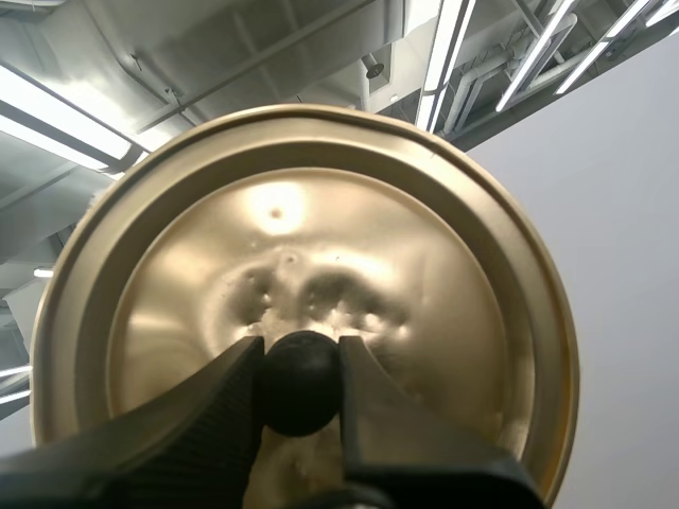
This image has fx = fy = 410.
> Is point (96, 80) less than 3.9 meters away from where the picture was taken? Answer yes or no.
yes
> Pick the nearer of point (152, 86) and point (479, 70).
point (152, 86)
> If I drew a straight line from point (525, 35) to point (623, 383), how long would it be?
3.45 meters
